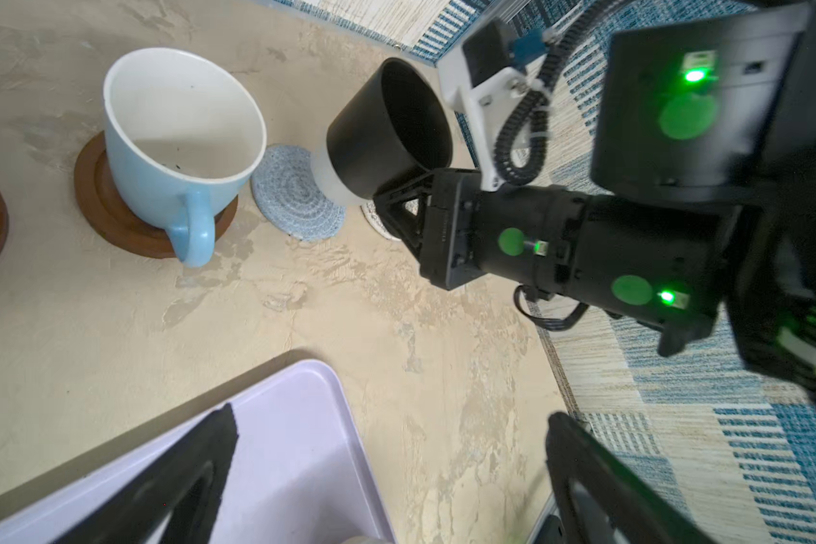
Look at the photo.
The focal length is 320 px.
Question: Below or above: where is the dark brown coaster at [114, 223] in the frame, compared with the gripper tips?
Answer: Above.

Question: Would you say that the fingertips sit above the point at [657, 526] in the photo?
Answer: Yes.

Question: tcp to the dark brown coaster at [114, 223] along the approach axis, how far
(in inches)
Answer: 6.2 inches.

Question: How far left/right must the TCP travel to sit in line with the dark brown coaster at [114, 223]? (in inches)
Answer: 7.7 inches left.

